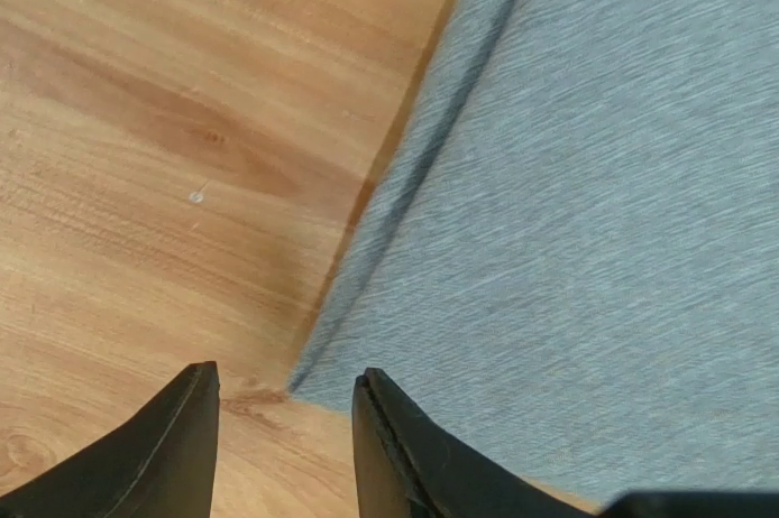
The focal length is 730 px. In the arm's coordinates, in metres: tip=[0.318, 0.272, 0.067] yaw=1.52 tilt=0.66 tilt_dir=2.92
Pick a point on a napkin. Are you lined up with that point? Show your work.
Napkin: pixel (690, 202)
Going straight down, the gripper lands at: (261, 320)
Gap right in the picture ≈ 0.123 m
Gap up in the picture ≈ 0.029 m
Picture right, in the arm's axes = (cos(yaw), sin(yaw)) = (cos(1.52), sin(1.52)) = (0.051, 0.999)
Picture up, in the arm's axes = (-sin(yaw), cos(yaw)) = (-0.999, 0.051)
Move = gap right × picture right + gap up × picture up = 0.123 × (0.051, 0.999) + 0.029 × (-0.999, 0.051) = (-0.023, 0.124) m
Goal = tip + move = (0.318, 0.272) + (-0.023, 0.124) = (0.295, 0.396) m
Length of the move = √((-0.023)² + 0.124²) = 0.126 m
Lined up (within 0.02 m)? 0.126 ≥ 0.02, so no
